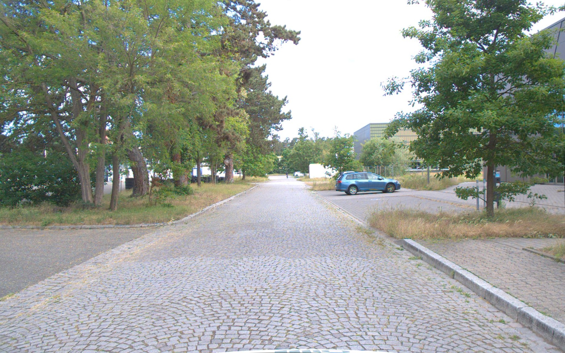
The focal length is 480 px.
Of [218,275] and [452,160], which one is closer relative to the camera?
[218,275]

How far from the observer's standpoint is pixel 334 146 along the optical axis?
146ft

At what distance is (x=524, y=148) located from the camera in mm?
11946

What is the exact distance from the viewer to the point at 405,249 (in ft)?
32.1

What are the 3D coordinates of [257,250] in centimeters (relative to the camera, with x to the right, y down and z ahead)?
(-60, 147, 949)

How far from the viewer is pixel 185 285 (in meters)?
6.69

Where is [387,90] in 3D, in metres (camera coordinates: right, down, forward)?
(2.66, -2.11, 12.62)

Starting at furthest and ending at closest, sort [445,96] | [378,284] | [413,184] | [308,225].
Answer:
[413,184], [308,225], [445,96], [378,284]

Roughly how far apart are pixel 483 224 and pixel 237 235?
571 cm

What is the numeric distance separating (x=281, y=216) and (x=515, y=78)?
29.0ft

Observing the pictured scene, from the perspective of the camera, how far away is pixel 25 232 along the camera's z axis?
1409cm

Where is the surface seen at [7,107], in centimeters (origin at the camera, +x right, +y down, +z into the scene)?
(-951, -216, 1619)

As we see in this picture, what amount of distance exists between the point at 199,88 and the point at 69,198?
725 centimetres

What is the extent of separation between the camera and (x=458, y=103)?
11321 millimetres

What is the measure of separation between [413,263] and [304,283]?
2577 millimetres

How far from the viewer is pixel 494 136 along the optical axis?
12154 mm

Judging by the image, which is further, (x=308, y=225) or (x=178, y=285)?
(x=308, y=225)

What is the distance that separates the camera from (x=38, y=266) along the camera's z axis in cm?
854

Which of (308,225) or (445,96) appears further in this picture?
(308,225)

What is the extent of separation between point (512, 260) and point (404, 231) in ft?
12.0

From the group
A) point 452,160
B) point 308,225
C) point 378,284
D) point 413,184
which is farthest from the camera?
point 413,184

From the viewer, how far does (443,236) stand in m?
10.1

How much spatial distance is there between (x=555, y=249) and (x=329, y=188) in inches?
1368
